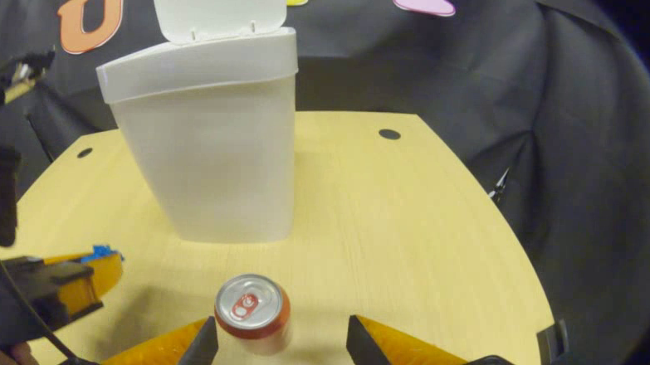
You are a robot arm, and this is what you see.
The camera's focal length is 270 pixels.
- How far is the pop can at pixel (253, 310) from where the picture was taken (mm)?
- The pop can at pixel (253, 310) is at a depth of 176 mm.
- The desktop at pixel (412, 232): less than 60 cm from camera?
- yes
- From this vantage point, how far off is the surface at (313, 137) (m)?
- From the viewpoint of this photo, the surface at (313, 137) is 0.605 m away.
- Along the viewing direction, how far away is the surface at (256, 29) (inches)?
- In this image, the depth of the surface at (256, 29) is roughly 12.4 in.
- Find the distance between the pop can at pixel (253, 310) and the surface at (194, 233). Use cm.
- The segment joining the pop can at pixel (253, 310) and the surface at (194, 233) has a length of 20.9 cm.
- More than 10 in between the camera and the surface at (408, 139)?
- yes
